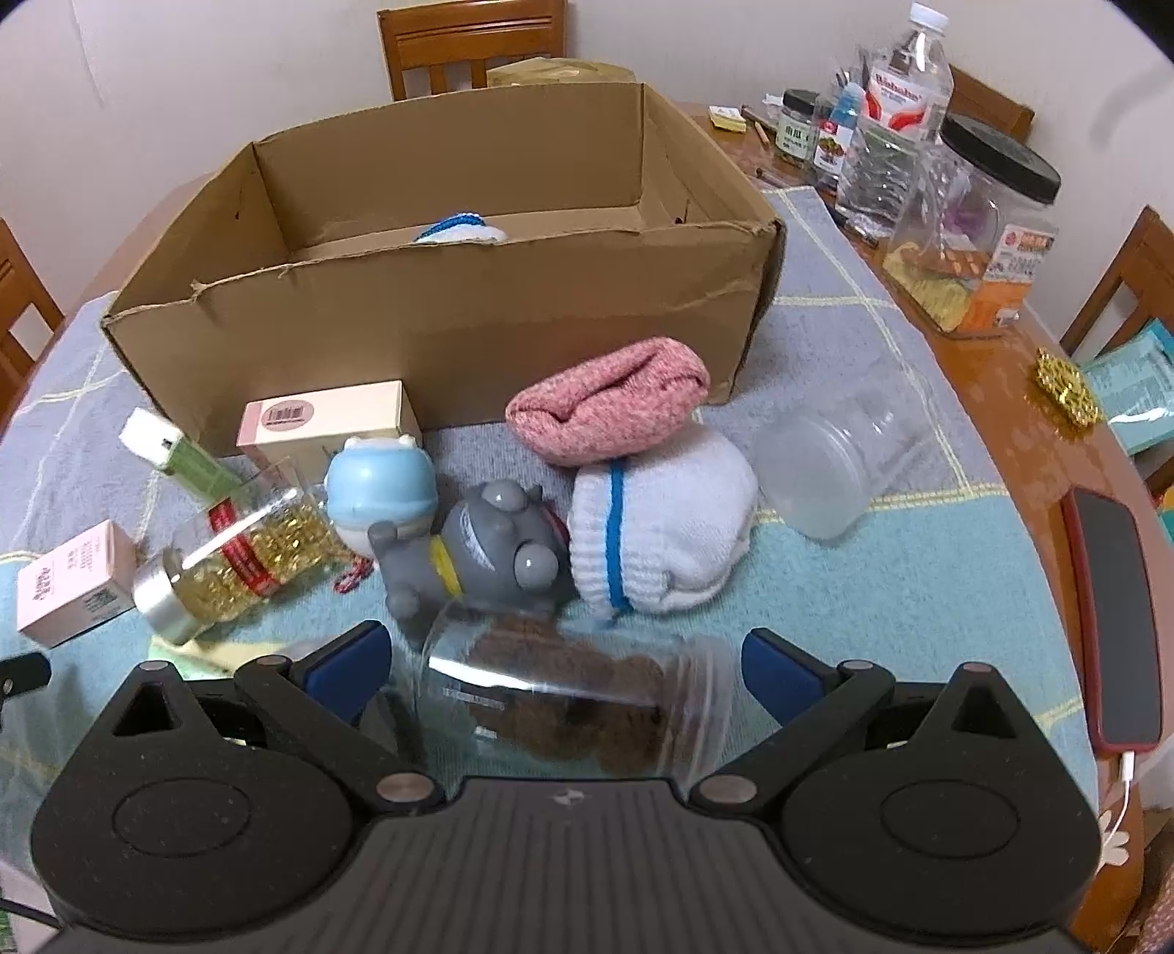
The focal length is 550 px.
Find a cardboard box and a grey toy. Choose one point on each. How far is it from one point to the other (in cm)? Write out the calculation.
Cardboard box: pixel (291, 279), depth: about 16.6 cm
Grey toy: pixel (499, 548), depth: about 18.0 cm
Gap in the image plane: about 12.2 cm
Depth gap = 18.0 - 16.6 = 1.4 cm
Total distance = sqrt(gap in the image plane^2 + depth gap^2) = sqrt(12.2^2 + 1.4^2) = 12.3 cm
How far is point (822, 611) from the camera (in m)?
0.204
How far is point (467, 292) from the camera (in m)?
0.185
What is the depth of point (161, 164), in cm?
87.7
